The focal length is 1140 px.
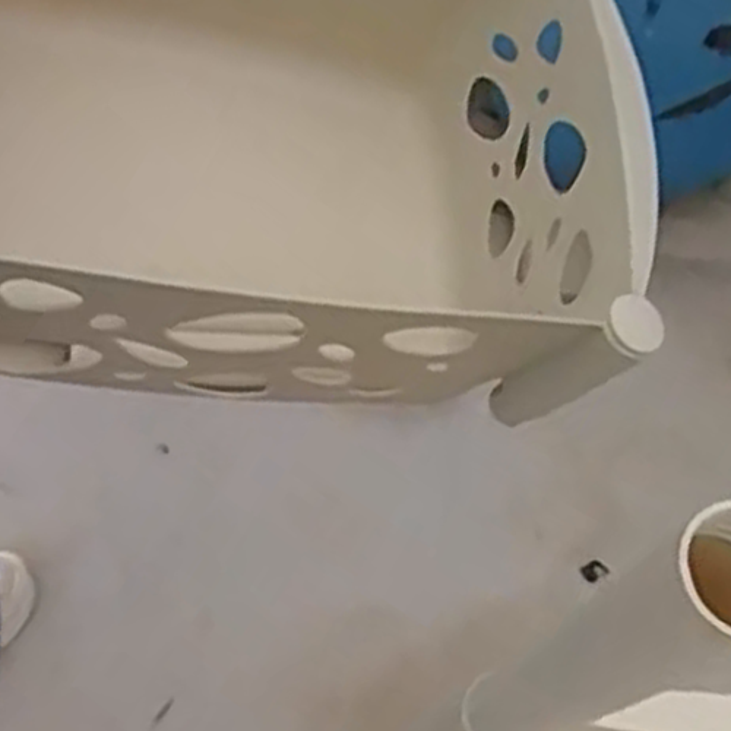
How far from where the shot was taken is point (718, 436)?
1.51 metres

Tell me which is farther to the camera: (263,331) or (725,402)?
(725,402)

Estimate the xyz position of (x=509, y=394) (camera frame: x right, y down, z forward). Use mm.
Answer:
(83, 17, 668)

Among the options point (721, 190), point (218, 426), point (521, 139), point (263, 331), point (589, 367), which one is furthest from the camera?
point (721, 190)

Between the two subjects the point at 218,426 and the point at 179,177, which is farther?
the point at 218,426

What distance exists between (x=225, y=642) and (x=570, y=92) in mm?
836

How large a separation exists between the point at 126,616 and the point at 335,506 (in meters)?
0.29

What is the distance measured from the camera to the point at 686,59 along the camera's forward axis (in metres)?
1.25

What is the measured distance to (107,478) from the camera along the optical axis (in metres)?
1.38

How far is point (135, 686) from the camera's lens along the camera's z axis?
1.26m

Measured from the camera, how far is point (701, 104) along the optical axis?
52.98 inches

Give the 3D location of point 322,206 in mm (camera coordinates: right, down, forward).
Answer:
(-33, -117, 839)

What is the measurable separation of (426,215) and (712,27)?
1.867ft

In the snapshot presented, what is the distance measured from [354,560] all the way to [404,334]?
2.789ft

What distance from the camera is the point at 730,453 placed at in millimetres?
1494

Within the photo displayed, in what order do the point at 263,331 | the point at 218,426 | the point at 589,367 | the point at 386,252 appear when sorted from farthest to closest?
the point at 218,426, the point at 386,252, the point at 589,367, the point at 263,331

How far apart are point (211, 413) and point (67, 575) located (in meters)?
0.27

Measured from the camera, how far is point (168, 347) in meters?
0.55

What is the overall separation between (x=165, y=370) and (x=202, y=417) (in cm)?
85.2

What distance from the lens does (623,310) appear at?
0.59 meters

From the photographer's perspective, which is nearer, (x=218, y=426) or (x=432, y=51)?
(x=432, y=51)

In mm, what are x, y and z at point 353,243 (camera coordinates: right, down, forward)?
(-10, -88, 825)

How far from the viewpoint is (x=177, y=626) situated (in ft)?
4.31
